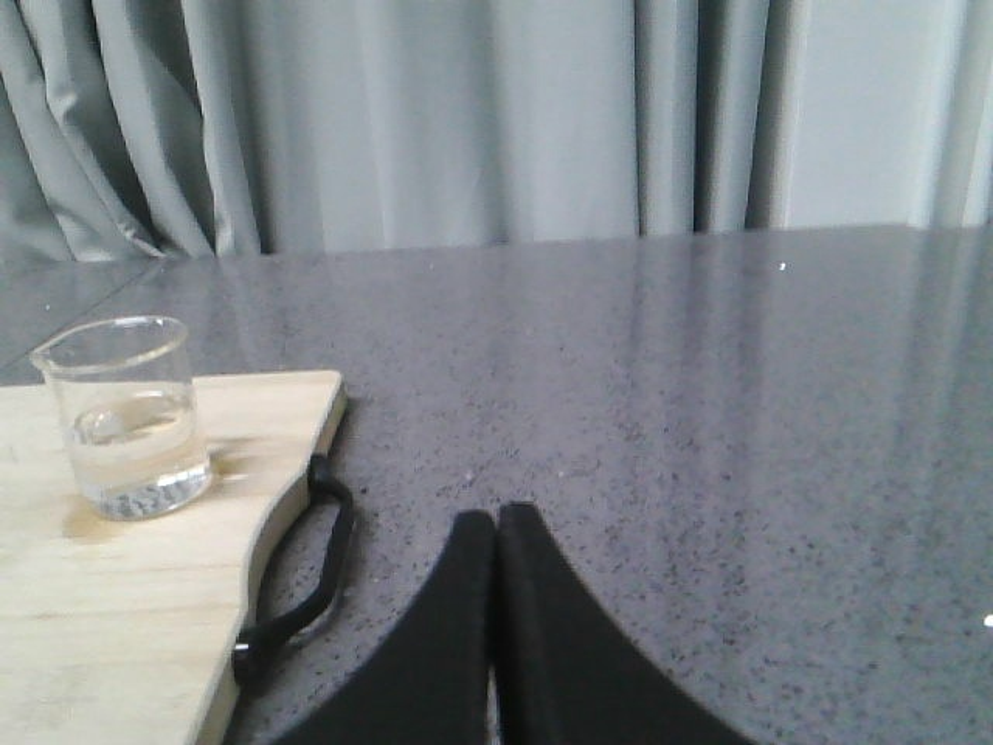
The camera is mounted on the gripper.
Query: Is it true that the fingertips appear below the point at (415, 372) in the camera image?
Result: Yes.
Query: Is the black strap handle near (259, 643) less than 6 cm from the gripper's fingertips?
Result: No.
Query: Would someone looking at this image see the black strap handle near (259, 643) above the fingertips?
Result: No.
